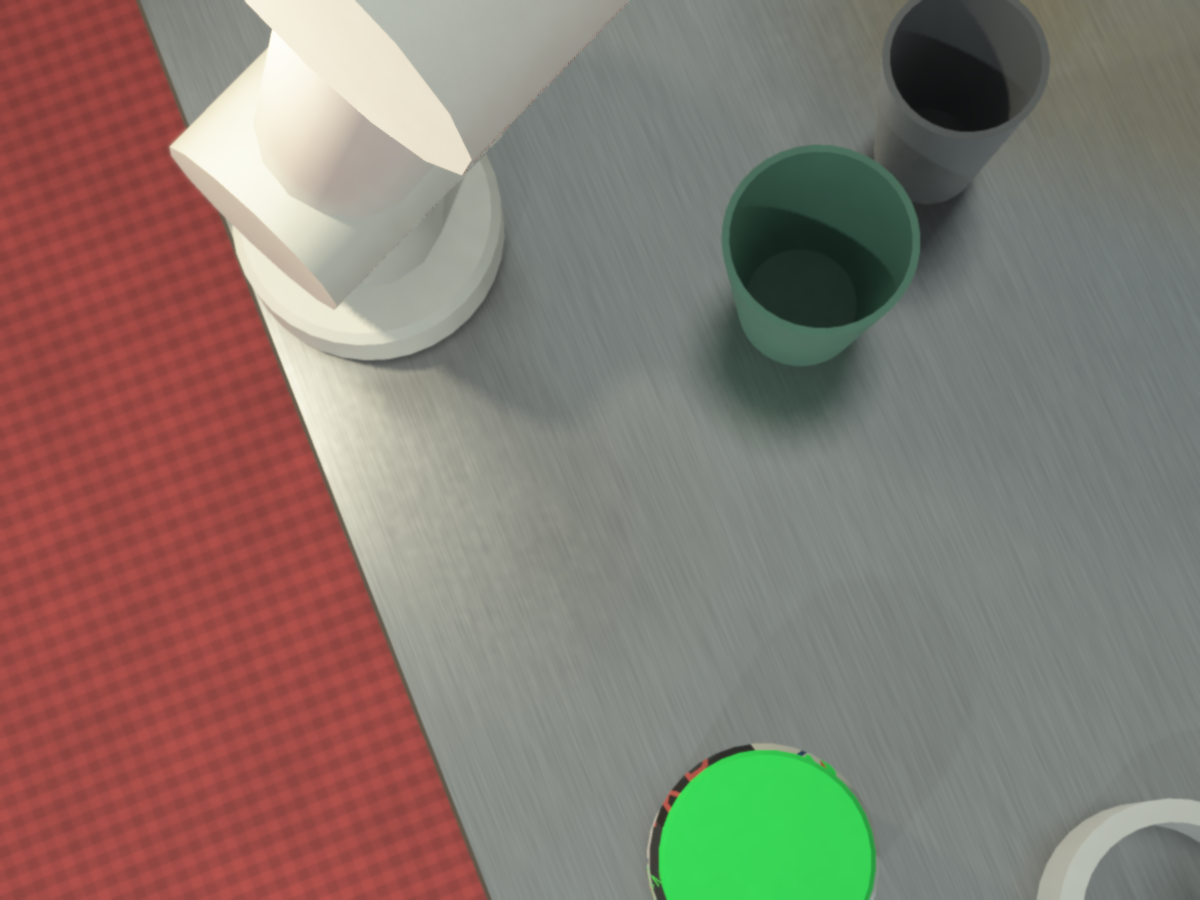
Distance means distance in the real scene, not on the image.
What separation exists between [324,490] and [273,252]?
2.736ft

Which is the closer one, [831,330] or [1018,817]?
[831,330]

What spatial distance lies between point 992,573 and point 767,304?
15.1 centimetres

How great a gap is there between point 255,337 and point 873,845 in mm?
997

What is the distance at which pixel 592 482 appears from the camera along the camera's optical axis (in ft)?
3.053

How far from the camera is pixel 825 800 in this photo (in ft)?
2.584

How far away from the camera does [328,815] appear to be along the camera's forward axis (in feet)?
5.285

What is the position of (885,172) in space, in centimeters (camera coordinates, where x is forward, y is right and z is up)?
(85.2, 11.3, 11.0)

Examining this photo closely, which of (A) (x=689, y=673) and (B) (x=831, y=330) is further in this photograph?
(A) (x=689, y=673)

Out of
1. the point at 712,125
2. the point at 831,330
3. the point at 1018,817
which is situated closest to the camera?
the point at 831,330

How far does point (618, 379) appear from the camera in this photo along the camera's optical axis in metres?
0.939

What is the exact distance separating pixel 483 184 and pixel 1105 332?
27.8cm

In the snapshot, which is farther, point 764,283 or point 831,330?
point 764,283

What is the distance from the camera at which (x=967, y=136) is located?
841 millimetres

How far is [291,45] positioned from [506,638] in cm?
46.9

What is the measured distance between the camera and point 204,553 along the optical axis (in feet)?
5.414

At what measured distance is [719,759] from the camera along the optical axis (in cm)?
80.8

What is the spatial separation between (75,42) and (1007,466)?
1054mm

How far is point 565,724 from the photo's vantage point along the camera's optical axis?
0.910m

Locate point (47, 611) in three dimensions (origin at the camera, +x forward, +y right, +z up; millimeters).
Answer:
(1643, -421, -123)

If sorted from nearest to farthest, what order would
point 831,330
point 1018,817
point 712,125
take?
point 831,330 < point 1018,817 < point 712,125

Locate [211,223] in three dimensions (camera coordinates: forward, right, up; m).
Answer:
(1.701, -0.306, 0.179)

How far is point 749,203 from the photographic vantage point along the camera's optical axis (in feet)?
2.854
